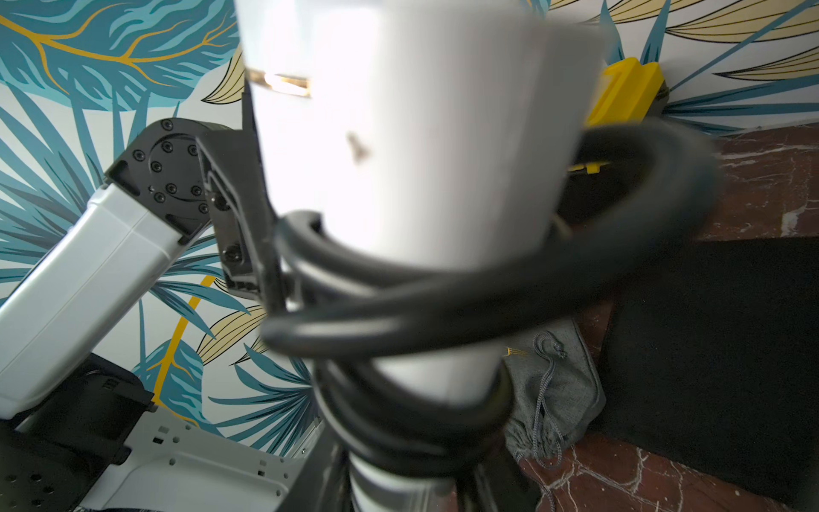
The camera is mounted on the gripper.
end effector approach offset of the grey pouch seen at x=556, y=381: 15.6 cm.
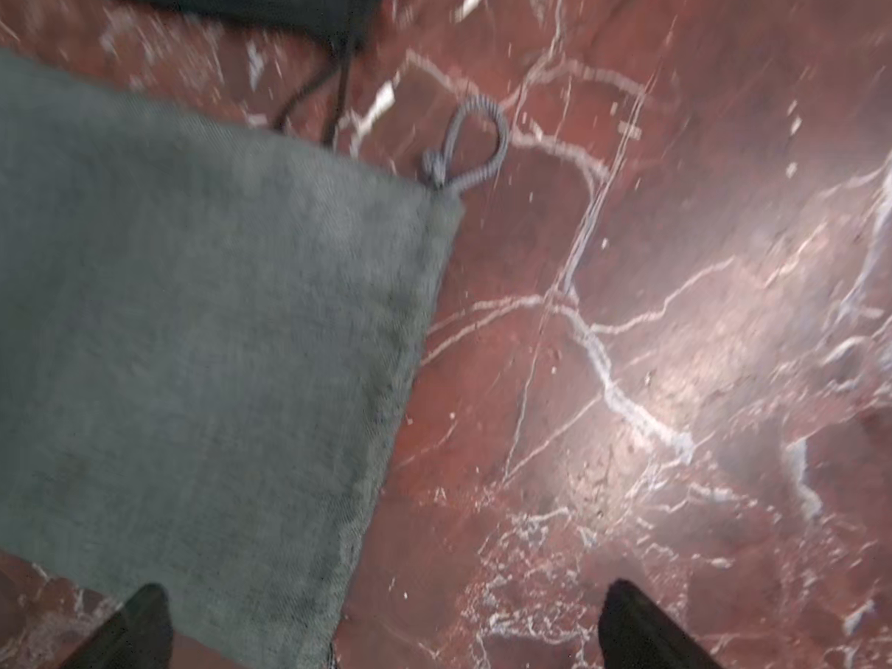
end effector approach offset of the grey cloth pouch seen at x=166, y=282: 14.4 cm.
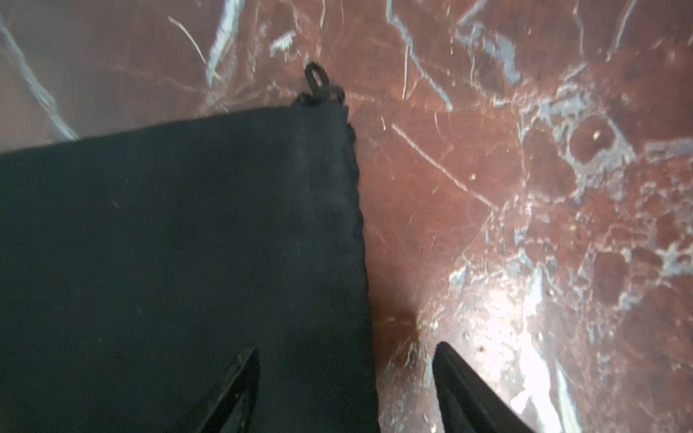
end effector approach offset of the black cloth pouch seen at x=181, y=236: 4.4 cm.
